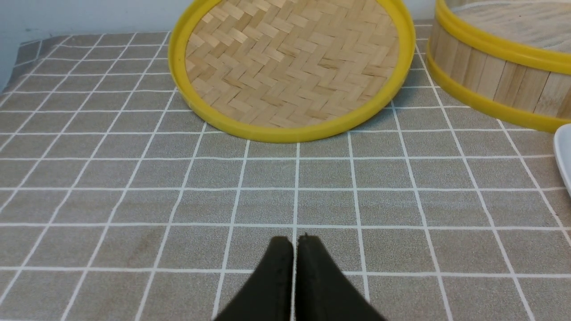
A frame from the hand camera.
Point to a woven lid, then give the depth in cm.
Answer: (292, 66), 40.6 cm
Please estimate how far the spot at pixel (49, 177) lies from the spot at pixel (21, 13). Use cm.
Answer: 32.6 cm.
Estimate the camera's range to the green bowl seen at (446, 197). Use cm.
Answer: No green bowl in view.
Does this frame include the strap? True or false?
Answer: False.
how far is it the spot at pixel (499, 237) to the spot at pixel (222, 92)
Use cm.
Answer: 26.2 cm.
